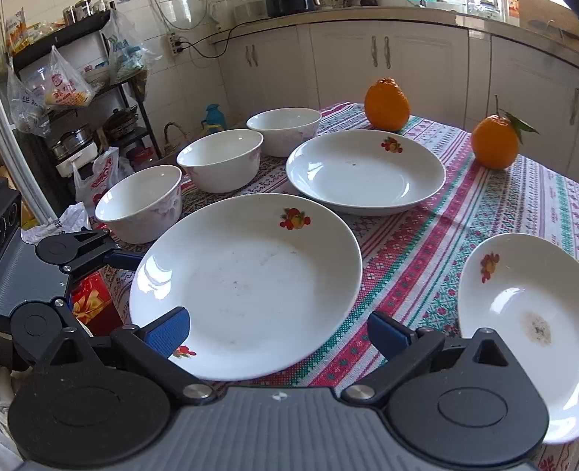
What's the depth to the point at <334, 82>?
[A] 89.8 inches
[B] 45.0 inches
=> B
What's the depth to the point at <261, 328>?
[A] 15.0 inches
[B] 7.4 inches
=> B
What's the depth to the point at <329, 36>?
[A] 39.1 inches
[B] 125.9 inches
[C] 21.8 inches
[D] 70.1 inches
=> A
